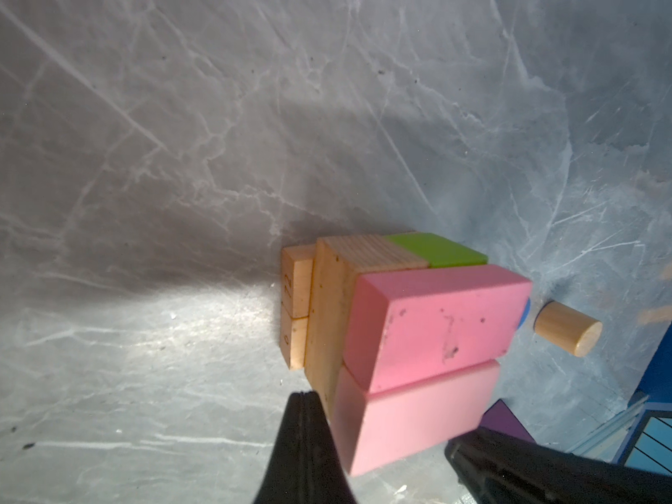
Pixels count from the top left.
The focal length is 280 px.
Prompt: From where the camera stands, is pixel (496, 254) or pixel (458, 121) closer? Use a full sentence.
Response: Of pixel (496, 254) and pixel (458, 121), the lower depth value goes to pixel (458, 121).

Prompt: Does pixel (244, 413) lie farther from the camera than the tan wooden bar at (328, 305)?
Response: Yes.

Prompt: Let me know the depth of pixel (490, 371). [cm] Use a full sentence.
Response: From the viewpoint of this photo, pixel (490, 371) is 10.7 cm away.

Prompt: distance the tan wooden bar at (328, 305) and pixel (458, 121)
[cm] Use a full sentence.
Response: The direct distance between the tan wooden bar at (328, 305) and pixel (458, 121) works out to 10.6 cm.

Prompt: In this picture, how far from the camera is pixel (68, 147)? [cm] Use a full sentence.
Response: From the lens, pixel (68, 147) is about 7.4 cm away.

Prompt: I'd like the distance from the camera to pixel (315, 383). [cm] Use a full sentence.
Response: The distance from the camera to pixel (315, 383) is 11.5 cm.

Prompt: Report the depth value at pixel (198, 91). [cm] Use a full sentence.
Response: Judging by eye, pixel (198, 91) is 8.6 cm from the camera.

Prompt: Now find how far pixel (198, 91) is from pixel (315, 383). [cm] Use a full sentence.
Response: A string stretched from pixel (315, 383) to pixel (198, 91) would measure 10.9 cm.

